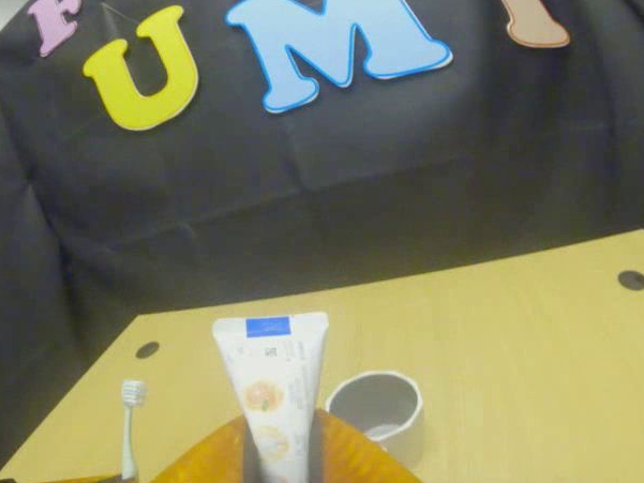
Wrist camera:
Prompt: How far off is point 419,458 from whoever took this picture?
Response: Depth: 245 millimetres.

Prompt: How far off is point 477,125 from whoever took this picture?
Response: Depth: 505 millimetres.

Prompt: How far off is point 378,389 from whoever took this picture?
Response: Depth: 280 millimetres.

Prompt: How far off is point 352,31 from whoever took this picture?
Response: Depth: 481 millimetres.

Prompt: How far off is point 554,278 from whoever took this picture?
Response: Depth: 436 millimetres.

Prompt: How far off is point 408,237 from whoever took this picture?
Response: Depth: 624 millimetres.

